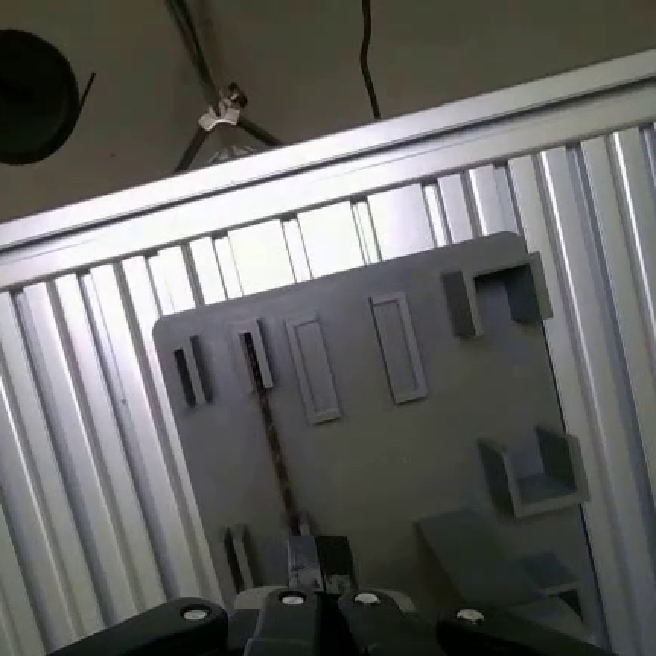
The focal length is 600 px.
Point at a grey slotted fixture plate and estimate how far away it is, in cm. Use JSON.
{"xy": [391, 396], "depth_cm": 32.7}
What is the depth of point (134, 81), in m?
1.109
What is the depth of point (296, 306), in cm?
32.4
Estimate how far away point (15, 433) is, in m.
0.343
